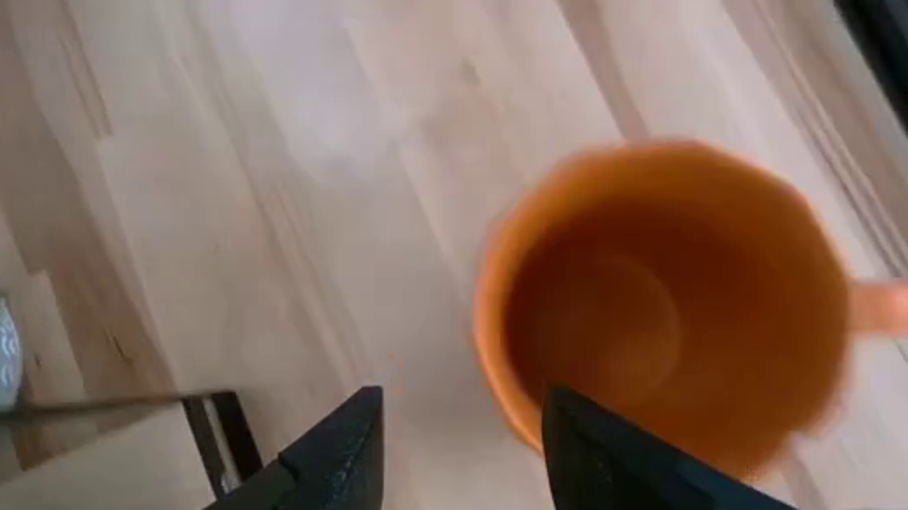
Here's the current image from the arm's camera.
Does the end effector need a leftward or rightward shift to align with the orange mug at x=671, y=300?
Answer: I'm going with right.
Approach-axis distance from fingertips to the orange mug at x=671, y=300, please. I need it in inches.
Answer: Looks like 4.2 inches.
